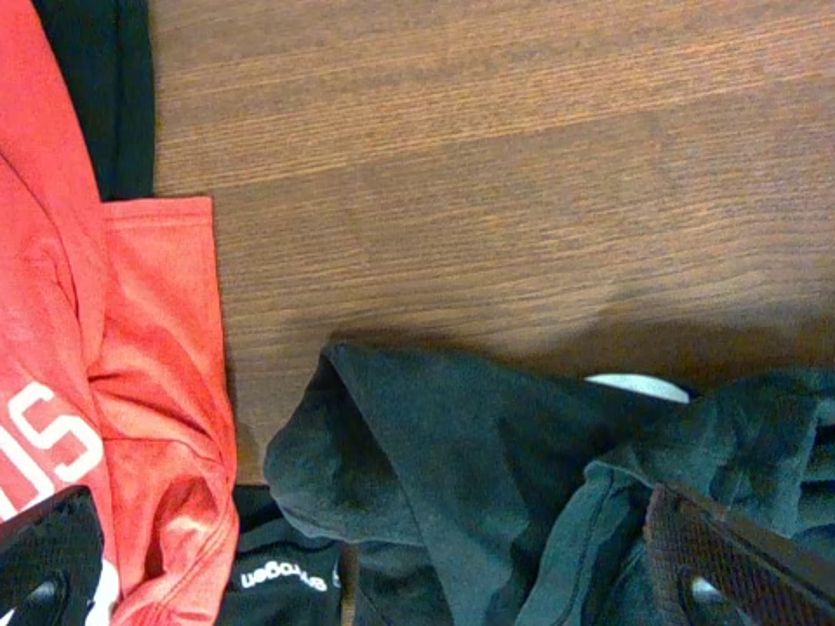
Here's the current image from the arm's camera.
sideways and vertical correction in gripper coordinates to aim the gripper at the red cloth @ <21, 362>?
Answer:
Move the gripper 0.176 m to the left and 0.072 m down.
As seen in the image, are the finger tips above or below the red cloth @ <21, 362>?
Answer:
In the image, the finger tips are below the red cloth @ <21, 362>.
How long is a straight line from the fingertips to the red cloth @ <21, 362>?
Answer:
0.254 m in a straight line.
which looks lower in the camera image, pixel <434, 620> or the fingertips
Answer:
In the camera image, pixel <434, 620> appears lower than the fingertips.
